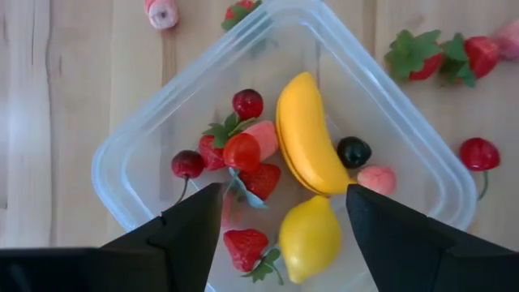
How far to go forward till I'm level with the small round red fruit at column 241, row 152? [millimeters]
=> 69 mm forward.
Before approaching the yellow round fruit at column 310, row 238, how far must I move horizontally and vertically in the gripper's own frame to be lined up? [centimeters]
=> Move the gripper 2.2 cm to the right and 6.0 cm down.
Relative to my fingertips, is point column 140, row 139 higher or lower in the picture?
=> In the picture, point column 140, row 139 appears higher than the fingertips.
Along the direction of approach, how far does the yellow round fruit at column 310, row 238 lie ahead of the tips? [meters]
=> About 0.047 m along the axis.
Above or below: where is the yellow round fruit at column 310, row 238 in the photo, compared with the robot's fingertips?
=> In the photo, the yellow round fruit at column 310, row 238 is below the robot's fingertips.
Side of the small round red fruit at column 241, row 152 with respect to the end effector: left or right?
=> Left, I think.
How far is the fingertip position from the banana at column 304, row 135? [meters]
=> The banana at column 304, row 135 is 0.080 m away.
